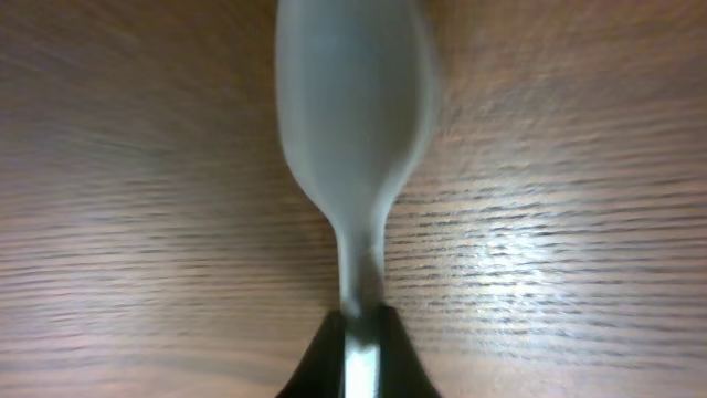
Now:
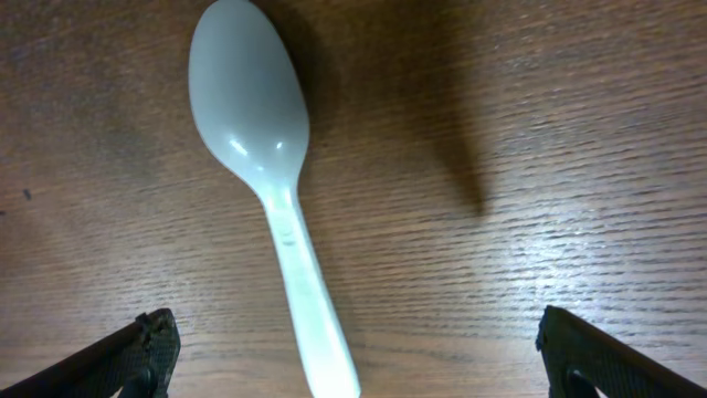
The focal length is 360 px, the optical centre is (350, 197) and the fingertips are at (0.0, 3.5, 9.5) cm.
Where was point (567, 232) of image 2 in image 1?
[561, 228]
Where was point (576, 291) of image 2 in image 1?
[561, 302]
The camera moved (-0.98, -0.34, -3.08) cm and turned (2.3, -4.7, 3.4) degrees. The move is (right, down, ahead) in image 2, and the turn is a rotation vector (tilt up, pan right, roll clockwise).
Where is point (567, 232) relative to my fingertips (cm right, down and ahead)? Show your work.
In image 1: (561, 228)
Lens distortion: small
Without the rotation = (561, 228) rotated by (-2.3, 4.7, -3.4) degrees = (606, 230)
Disparity in x = 606 - 567 = 39 px
Pixels from centre = 606 - 350 = 256 px
Depth = (focal length * move right - pixels from centre * move ahead) / disparity = (360 * (-0.98) - 256 * (-3.08)) / 39 = (-352.8 - (-788.48)) / 39 = 435.68 / 39 = 11.2 cm
Right of the camera = (x - centre x) * depth / focal length = (567 - 350) * 11.2 / 360 = 6.8 cm
Down from the camera = (y - centre y) * depth / focal length = (232 - 197) * 11.2 / 360 = 1.1 cm
Offset = (right, down, depth) - fingertips = (6.8, 1.1, 11.2) - (0.0, 3.5, 9.5) = (6.8, -2.4, 1.7) cm
Between the fingers? no
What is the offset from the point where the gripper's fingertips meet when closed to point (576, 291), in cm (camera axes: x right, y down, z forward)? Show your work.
In image 1: (561, 302)
Lens distortion: small
Without the rotation = (561, 302) rotated by (-2.3, 4.7, -3.4) degrees = (613, 310)
Disparity in x = 613 - 576 = 37 px
Pixels from centre = 613 - 350 = 263 px
Depth = (focal length * move right - pixels from centre * move ahead) / disparity = (360 * (-0.98) - 263 * (-3.08)) / 37 = (-352.8 - (-810.04)) / 37 = 457.24 / 37 = 12.4 cm
Right of the camera = (x - centre x) * depth / focal length = (576 - 350) * 12.4 / 360 = 7.8 cm
Down from the camera = (y - centre y) * depth / focal length = (291 - 197) * 12.4 / 360 = 3.2 cm
Offset = (right, down, depth) - fingertips = (7.8, 3.2, 12.4) - (0.0, 3.5, 9.5) = (7.8, -0.3, 2.9) cm
Between the fingers? no
